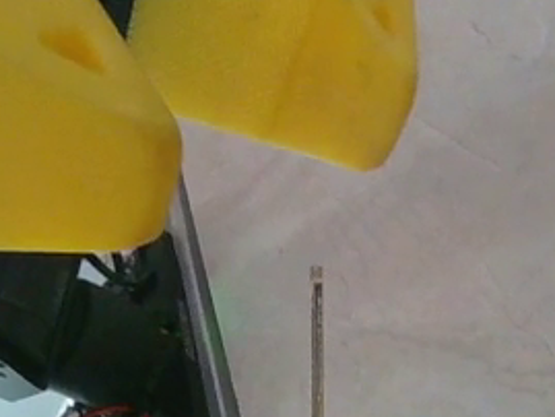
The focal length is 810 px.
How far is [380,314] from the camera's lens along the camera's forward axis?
0.370 metres

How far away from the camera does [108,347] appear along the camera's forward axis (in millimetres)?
438

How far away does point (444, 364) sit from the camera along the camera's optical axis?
330 mm

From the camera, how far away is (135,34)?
14.3cm

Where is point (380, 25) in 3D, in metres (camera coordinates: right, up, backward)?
(0.014, 0.025, -0.110)

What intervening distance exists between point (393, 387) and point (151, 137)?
0.944ft

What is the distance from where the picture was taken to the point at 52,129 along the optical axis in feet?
0.247

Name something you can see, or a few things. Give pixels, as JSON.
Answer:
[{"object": "key", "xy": [316, 372]}]

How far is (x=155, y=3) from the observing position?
0.450ft

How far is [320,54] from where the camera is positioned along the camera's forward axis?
11.5 cm

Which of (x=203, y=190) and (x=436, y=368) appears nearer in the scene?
(x=436, y=368)

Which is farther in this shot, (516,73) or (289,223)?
(289,223)

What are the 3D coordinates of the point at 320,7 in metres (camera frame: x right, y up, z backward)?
(0.006, 0.028, -0.113)

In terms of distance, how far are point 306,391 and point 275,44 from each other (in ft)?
0.935

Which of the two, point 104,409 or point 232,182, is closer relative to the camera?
point 104,409

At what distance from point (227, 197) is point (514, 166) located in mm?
215

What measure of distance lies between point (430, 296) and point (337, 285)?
0.061 metres

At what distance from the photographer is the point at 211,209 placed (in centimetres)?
52.6
